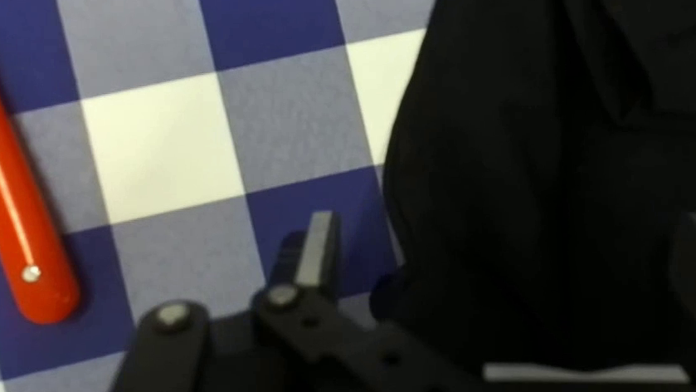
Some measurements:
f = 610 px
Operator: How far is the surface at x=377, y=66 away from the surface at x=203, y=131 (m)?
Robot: About 0.059 metres
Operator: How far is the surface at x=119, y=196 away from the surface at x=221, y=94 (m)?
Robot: About 0.045 metres
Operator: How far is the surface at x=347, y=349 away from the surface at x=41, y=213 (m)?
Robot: About 0.132 metres
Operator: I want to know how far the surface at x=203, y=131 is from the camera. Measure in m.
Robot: About 0.195 metres
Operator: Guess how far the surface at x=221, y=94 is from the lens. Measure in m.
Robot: About 0.195 metres
